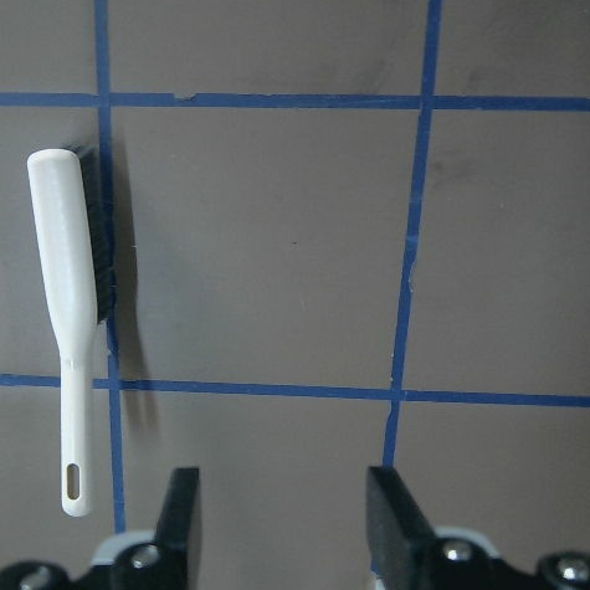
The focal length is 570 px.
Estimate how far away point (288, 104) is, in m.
0.433
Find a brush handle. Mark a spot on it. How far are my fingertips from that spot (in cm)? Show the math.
Where the fingertips would meet: at (284, 503), depth ≈ 16.0 cm
Brush handle: at (55, 168), depth ≈ 40.1 cm
Ahead = object depth - fingertip depth = 40.1 - 16.0 = 24.1 cm
Right of the fingertips ≈ -14.4 cm
Down from the fingertips ≈ -14.4 cm
Straight-line distance = √(ahead² + right² + down²) = √(24.1² + (-14.4)² + (-14.4)²) = 31.6 cm
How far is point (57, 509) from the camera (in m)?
0.543
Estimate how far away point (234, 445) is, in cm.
51.4
